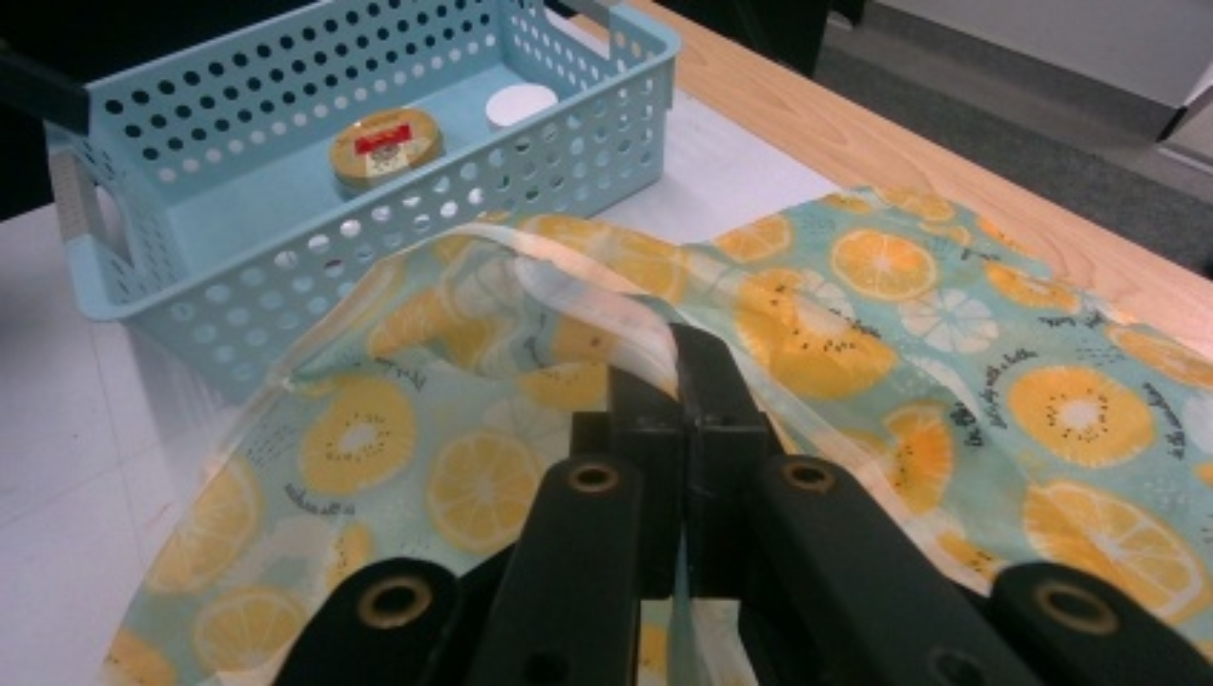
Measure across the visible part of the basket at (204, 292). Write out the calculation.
Real size ≈ 28.1 cm
Edge pixels: (72, 274), (670, 62)
Apparent size = √((670 - 72)² + (274 - 62)²) = 634 px
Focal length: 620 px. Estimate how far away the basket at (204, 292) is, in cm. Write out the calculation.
Distance = focal length × real size / apparent size = 620 × 28.1 / 634 = 27.5 cm
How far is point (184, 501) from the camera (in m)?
0.278
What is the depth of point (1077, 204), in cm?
120.1
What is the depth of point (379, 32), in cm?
41.7
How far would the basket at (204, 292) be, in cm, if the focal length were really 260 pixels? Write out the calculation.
Distance = focal length × real size / apparent size = 260 × 28.1 / 634 = 11.5 cm
